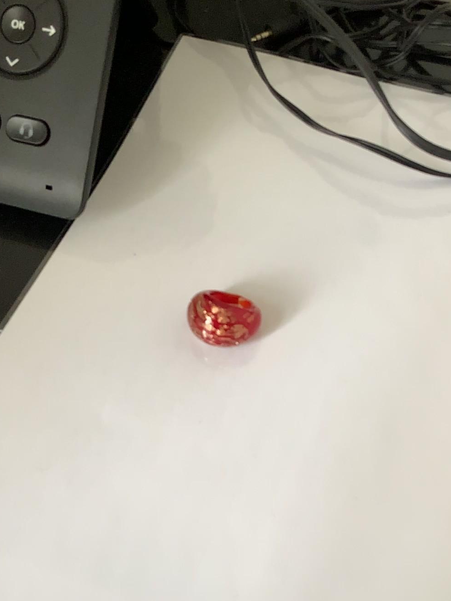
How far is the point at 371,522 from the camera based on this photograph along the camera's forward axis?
9.5 inches

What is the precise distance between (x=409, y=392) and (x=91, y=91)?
0.57 feet

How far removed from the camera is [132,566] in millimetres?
235

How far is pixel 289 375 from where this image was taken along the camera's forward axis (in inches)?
10.8

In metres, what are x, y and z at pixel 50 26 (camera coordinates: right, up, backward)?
(-0.07, 0.11, -0.30)

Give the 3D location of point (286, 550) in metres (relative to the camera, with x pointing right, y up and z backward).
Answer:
(0.02, -0.08, -0.24)

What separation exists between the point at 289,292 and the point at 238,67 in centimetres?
14

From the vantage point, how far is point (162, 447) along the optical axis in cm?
26

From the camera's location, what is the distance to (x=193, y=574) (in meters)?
0.23

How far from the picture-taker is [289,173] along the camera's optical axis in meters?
0.34

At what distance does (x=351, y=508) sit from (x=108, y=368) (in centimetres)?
10

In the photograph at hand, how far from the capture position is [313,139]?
347mm

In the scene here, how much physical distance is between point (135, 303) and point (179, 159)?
0.08 metres

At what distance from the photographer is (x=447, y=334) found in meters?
0.28

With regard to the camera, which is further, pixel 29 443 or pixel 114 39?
pixel 114 39

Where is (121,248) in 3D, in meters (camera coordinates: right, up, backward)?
(-0.04, 0.02, -0.31)

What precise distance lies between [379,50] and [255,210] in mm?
121

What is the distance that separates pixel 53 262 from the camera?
12.3 inches

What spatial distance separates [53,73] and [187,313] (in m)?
0.11
